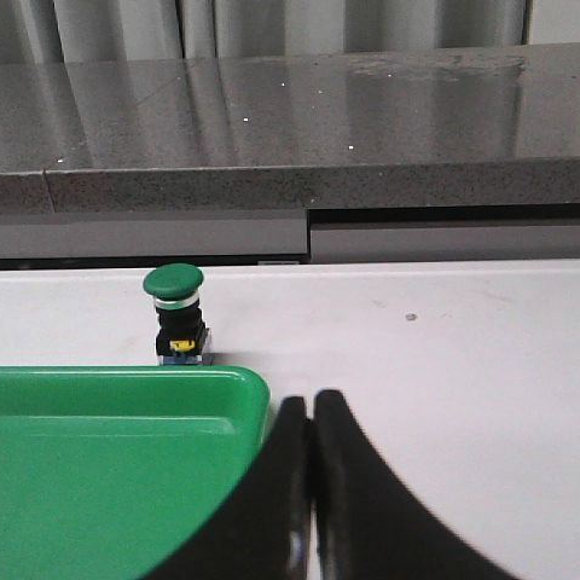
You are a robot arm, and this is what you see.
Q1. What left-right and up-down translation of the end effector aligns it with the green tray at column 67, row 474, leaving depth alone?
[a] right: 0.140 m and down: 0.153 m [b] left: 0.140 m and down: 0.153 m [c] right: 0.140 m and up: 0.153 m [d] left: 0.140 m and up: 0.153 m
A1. [b]

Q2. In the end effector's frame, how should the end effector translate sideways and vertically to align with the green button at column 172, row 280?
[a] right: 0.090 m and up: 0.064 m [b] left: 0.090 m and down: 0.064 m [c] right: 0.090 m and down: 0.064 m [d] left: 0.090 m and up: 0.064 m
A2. [b]

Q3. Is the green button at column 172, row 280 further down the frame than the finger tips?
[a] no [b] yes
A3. [a]

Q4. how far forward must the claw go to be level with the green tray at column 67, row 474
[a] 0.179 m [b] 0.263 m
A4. [a]

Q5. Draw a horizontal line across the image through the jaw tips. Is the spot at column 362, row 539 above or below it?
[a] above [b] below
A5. [b]

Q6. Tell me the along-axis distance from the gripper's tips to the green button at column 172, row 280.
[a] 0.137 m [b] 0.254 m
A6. [b]

